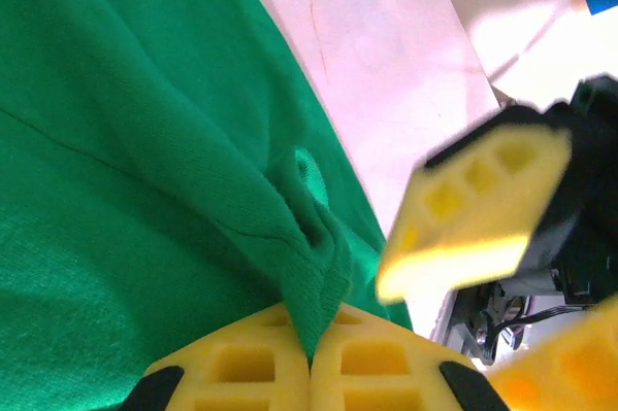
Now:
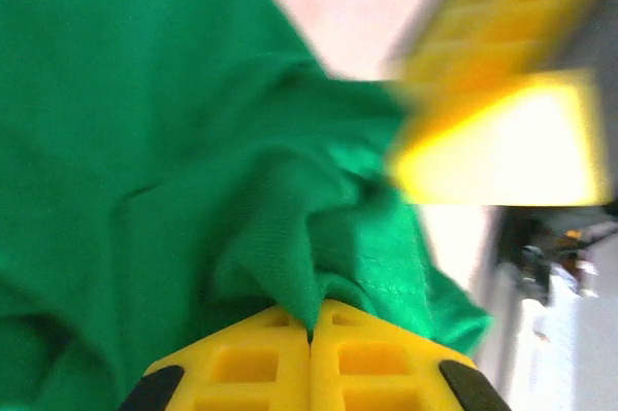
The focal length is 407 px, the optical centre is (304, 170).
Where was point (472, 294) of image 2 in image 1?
hidden
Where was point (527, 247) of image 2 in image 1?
[483, 310]
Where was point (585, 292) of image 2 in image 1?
[520, 346]
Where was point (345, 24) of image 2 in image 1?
[352, 72]
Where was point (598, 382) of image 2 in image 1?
out of view
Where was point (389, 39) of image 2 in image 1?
[390, 89]
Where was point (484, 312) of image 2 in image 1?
hidden
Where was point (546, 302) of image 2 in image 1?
[487, 360]
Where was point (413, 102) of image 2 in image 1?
moved
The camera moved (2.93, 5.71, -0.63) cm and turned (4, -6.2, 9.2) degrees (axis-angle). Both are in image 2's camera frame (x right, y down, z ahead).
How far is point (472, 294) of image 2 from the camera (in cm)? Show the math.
Same point in image 1: hidden, so can't triangulate
Estimated depth ≈ 30.1 cm
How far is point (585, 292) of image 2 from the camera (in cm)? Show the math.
Same point in image 1: (520, 346)
Lens distortion: small
Corrected for the turn = (520, 346) rotated by (-4, 6.2, -9.2) degrees = (620, 350)
Shift in y = 350 − 292 = 58 px
Pixels from centre = 350 − 170 = 180 px
Depth = (focal length × move down − pixels from centre × move ahead) / shift = (407 × 5.71 − 180 × (-0.63)) / 58 = (2323.97 − (-113.4)) / 58 = 2437.37 / 58 = 42.0 cm
